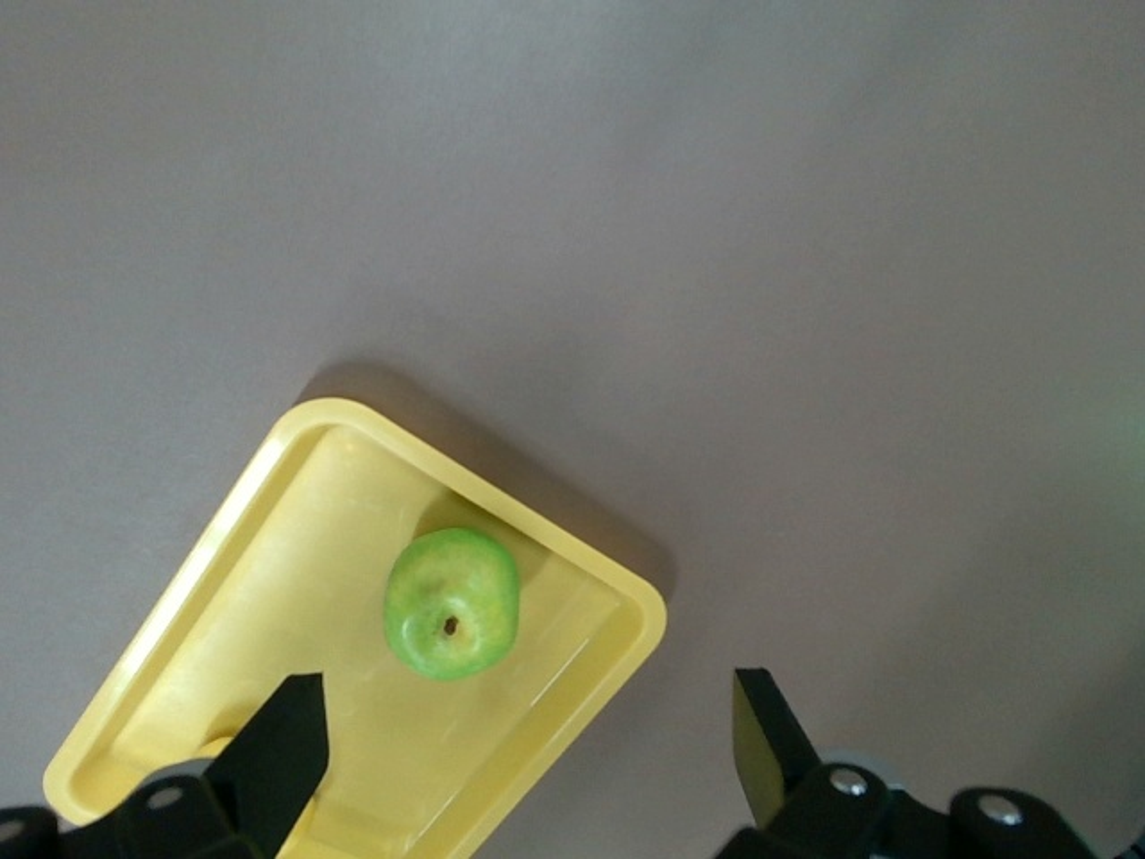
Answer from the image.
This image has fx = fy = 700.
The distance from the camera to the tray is 418 millimeters.
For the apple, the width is 71 millimeters.
